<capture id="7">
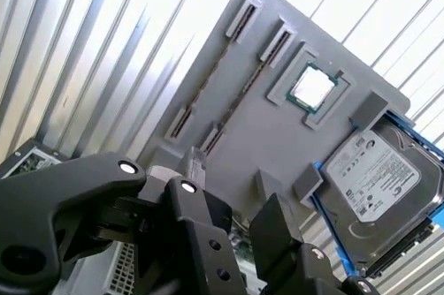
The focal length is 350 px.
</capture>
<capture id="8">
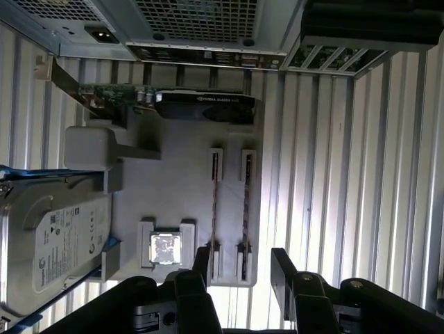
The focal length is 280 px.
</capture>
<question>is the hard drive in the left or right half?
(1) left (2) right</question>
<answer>1</answer>
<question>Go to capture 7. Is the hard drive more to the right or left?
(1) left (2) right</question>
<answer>2</answer>
